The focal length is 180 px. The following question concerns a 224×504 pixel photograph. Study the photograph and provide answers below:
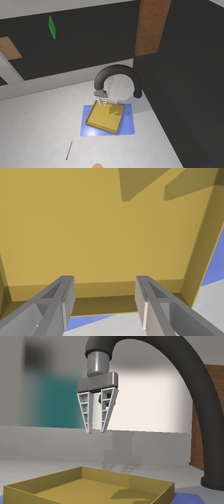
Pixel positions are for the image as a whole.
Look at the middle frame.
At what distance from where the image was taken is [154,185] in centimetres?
22.4

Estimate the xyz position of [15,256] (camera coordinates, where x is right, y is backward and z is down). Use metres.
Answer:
(-0.128, -0.241, 0.006)

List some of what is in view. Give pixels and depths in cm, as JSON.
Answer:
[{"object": "tray", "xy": [107, 233], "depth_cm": 24.5}]

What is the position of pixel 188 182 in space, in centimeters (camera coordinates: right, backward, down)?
(9.5, -22.9, -8.7)

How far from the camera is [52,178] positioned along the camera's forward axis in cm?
20.3

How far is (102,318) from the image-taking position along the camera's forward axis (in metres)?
0.328

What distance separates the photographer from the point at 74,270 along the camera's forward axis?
0.266 m

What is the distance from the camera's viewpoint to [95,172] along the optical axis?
0.207 m

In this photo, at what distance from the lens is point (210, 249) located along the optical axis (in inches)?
9.65

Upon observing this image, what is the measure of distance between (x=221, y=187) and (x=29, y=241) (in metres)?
0.250

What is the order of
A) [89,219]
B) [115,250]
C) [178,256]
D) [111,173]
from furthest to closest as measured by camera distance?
[178,256] > [115,250] > [89,219] > [111,173]

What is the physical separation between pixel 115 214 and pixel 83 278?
4.27 inches

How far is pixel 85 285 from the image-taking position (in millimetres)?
282

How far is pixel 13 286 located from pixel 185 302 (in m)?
0.269

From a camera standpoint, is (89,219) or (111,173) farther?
(89,219)

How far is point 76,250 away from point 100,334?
190 millimetres

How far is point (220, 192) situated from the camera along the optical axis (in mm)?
227

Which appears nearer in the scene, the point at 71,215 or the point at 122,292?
the point at 71,215
